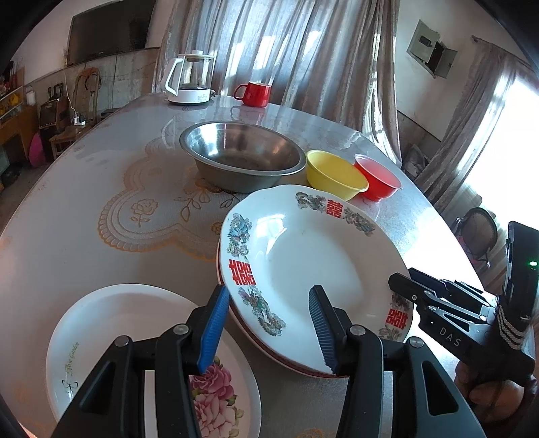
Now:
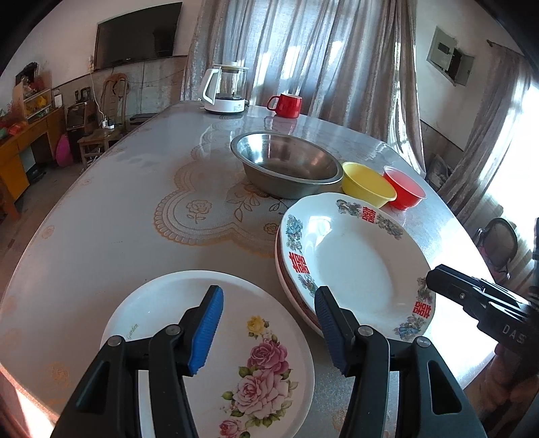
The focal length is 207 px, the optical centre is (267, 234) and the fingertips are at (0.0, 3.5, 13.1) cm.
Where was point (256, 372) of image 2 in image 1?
[199, 396]
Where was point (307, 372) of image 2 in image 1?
[250, 400]
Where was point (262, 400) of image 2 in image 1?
[209, 426]
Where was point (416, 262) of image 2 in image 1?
[390, 260]
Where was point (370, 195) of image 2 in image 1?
[338, 186]
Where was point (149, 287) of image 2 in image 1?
[84, 303]
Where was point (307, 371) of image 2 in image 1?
[251, 399]
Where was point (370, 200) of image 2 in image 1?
[337, 192]
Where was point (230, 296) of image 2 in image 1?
[160, 312]
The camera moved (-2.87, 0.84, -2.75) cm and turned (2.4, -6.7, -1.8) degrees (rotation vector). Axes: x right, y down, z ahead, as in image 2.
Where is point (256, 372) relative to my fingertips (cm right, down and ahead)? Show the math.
Match in image 1: (199, 396)
Lens distortion: too large to triangulate
Depth by eye ≈ 12.6 cm
Right of the camera ≈ -0.8 cm
Down from the camera ≈ 9.9 cm
Offset = (right, down, depth) - fingertips = (-0.8, 9.9, 12.6) - (0.0, 3.5, 13.1) = (-0.8, 6.4, -0.5) cm
Between the fingers? no
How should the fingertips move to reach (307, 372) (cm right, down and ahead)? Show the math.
Match in image 1: (250, 400)
Lens distortion: too large to triangulate
Depth by eye ≈ 11.5 cm
Right of the camera ≈ 2.6 cm
Down from the camera ≈ 9.2 cm
Offset = (right, down, depth) - fingertips = (2.6, 9.2, 11.5) - (0.0, 3.5, 13.1) = (2.6, 5.7, -1.6) cm
Between the fingers? no
